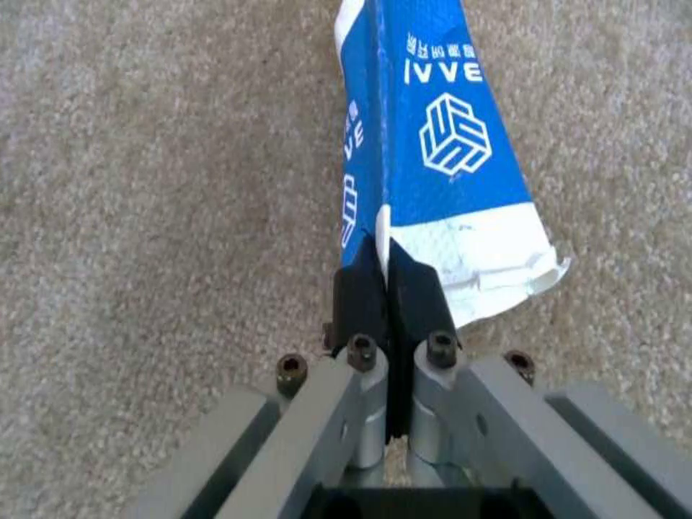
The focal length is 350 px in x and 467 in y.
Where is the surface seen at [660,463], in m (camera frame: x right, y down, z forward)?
(0.055, 0.027, 0.062)

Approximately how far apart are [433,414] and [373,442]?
0.02 m

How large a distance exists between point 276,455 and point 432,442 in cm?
4.9

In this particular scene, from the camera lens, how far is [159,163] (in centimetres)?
20.1

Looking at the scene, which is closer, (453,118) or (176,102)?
(453,118)

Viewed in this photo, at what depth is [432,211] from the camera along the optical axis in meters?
0.15

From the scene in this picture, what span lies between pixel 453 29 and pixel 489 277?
0.09 m

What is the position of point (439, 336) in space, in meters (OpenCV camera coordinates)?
(0.025, 0.016, 0.096)

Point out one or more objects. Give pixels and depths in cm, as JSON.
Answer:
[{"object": "blue-white wrapper", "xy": [432, 145], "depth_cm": 15.5}]

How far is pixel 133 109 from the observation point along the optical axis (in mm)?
213

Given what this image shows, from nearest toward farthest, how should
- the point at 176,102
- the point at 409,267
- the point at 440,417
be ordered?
the point at 440,417 < the point at 409,267 < the point at 176,102

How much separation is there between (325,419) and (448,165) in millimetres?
111

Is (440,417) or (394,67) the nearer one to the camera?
(440,417)

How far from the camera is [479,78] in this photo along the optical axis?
163 mm

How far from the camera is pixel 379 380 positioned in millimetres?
89

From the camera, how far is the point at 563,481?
0.06m

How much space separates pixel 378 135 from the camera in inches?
5.69

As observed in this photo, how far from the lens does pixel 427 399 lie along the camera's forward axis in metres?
0.09
